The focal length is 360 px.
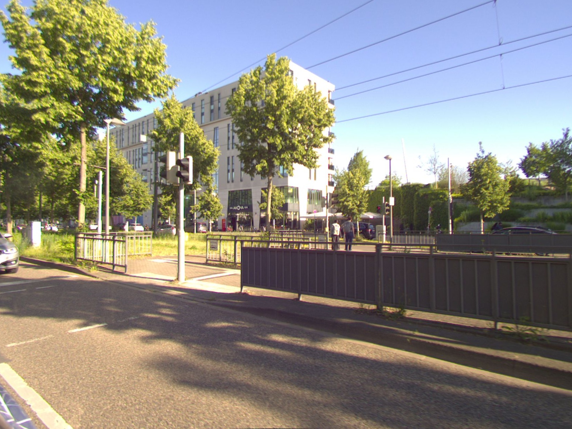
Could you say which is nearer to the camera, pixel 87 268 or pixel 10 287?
pixel 10 287

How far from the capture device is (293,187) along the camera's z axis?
5502cm

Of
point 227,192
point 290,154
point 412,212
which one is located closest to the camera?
point 290,154

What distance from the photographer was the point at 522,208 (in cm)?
3783

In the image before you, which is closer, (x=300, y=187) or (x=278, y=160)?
(x=278, y=160)

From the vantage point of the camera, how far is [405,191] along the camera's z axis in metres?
51.8

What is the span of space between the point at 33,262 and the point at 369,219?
47545 millimetres

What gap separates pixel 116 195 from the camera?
3416cm

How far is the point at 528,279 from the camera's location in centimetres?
396

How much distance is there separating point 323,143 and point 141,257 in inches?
512

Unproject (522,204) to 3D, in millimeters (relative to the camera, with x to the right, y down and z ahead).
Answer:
(24987, -1035, 38278)

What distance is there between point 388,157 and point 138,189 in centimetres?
4867

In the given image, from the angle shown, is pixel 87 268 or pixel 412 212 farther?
pixel 412 212

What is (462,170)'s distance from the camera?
47132 mm

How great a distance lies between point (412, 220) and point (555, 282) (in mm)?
49629

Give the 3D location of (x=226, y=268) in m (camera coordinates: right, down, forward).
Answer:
(-1.78, 1.56, 10.60)

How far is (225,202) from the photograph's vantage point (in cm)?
6252

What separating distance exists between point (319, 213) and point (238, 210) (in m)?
14.9

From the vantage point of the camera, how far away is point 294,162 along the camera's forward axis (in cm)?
2269

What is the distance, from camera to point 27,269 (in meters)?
11.1

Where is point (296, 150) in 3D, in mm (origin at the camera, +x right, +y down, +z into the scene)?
(656, -3798, 21668)

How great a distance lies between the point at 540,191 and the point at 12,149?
4715cm

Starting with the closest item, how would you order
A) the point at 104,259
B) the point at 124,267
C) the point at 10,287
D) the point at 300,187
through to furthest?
the point at 10,287
the point at 124,267
the point at 104,259
the point at 300,187
